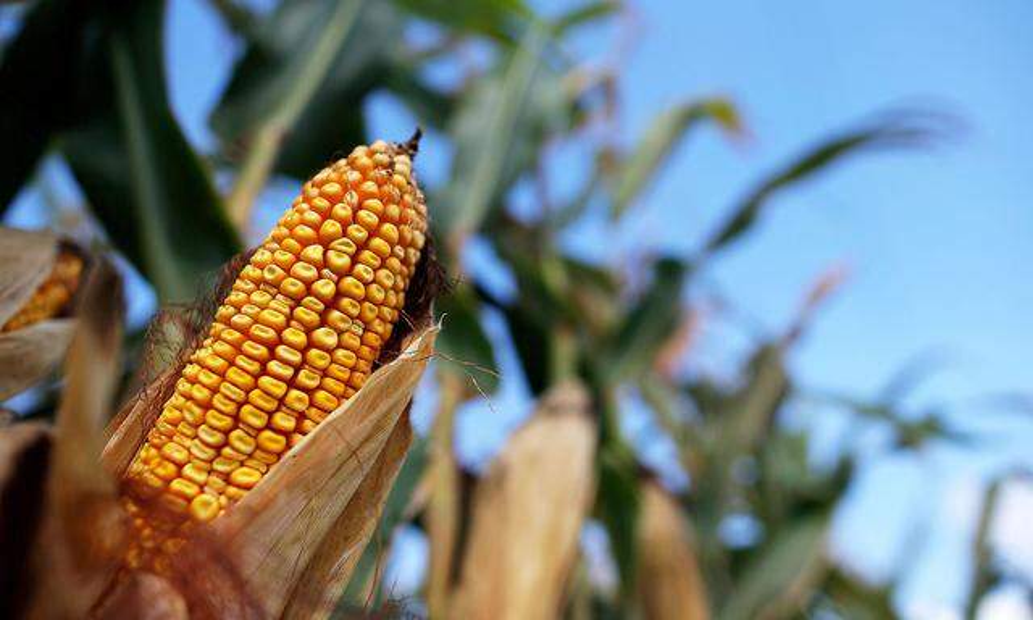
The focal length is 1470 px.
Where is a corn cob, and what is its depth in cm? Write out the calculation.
Pixel: (284, 341)
Edge pixels: (129, 561), (414, 144)
Apparent size = √((414 − 129)² + (561 − 144)²) = 505 px
True size ≈ 16.0 cm
Distance from the camera = focal length × true size ÷ apparent size = 1470 × 16.0 ÷ 505 = 46.6 cm
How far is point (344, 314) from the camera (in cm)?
46.7
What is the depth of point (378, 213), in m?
0.472
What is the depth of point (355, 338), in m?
0.469
